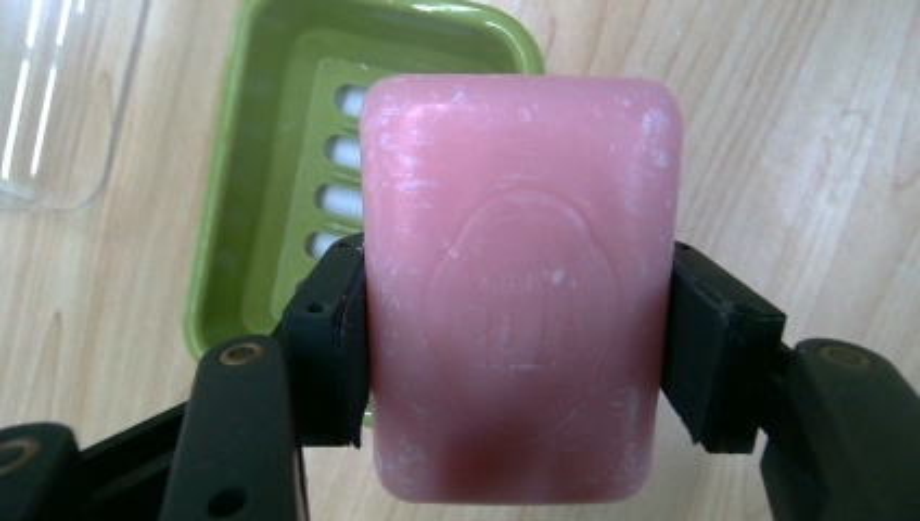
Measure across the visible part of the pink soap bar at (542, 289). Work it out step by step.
Actual size ≈ 4.5 cm
Edges: (367, 289), (667, 289)
Apparent size = 667 − 367 = 300 px
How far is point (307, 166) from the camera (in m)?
0.161
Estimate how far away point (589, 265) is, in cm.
6.6
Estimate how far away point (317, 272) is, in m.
0.078
